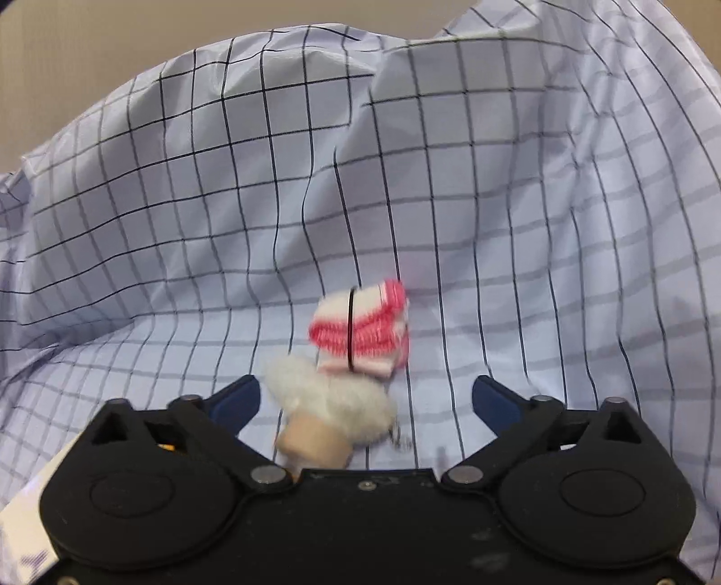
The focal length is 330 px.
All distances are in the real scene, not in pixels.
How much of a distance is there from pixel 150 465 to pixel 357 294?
221mm

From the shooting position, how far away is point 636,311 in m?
0.169

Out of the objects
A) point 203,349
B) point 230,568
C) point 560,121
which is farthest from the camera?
point 203,349

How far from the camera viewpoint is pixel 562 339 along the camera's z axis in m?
0.235

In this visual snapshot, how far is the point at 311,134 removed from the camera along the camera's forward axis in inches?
9.04

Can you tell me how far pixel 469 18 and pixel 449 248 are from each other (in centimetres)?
19.3

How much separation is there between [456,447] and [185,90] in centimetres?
34.7

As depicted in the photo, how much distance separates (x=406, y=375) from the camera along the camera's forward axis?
268 millimetres

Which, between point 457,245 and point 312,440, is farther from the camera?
point 457,245

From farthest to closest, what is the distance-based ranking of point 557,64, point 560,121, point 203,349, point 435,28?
1. point 203,349
2. point 435,28
3. point 560,121
4. point 557,64

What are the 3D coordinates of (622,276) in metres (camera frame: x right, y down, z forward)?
(0.177, -0.013, 0.187)

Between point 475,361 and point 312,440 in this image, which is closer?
point 312,440

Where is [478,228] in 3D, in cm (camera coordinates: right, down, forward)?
(8.1, -5.0, 23.8)

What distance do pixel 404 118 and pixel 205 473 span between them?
221mm

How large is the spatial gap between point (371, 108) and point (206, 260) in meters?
0.193

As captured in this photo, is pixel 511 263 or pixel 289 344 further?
pixel 289 344

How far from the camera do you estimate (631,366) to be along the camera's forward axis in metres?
0.166

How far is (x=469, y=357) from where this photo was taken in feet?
0.881

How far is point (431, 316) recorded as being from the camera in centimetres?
28.0

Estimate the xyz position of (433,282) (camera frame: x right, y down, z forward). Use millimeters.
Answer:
(51, -10, 265)

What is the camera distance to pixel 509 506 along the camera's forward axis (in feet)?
0.146

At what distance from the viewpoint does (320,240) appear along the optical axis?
0.841 ft

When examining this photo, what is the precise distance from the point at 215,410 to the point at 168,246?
24.4 cm
